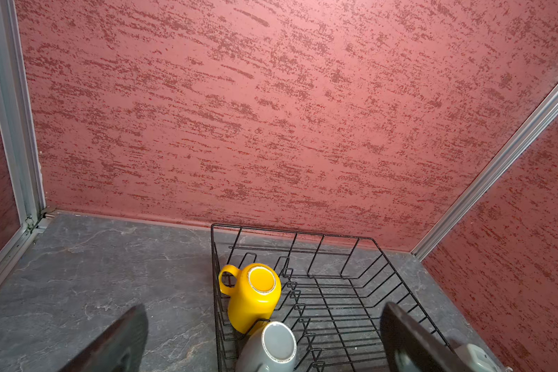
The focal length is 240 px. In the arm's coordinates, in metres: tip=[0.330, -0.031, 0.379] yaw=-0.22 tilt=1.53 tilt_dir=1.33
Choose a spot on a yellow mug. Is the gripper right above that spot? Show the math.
Yellow mug: pixel (255, 292)
Going straight down, the gripper lands: below the image
Gap right in the image ~ 0.069 m
Gap up in the image ~ 0.197 m
Image right, in the arm's axes = (cos(yaw), sin(yaw)) = (cos(-0.22), sin(-0.22)) = (0.976, -0.218)
Image up, in the arm's axes = (-sin(yaw), cos(yaw)) = (0.218, 0.976)
Move = gap right * image right + gap up * image up = 0.069 * (0.976, -0.218) + 0.197 * (0.218, 0.976) = (0.110, 0.177) m
New position = tip + move = (0.330, -0.031) + (0.110, 0.177) = (0.440, 0.146) m
Length of the move = sqrt(0.110**2 + 0.177**2) = 0.208 m
Lined up (within 0.02 m)? 0.208 >= 0.02, so no
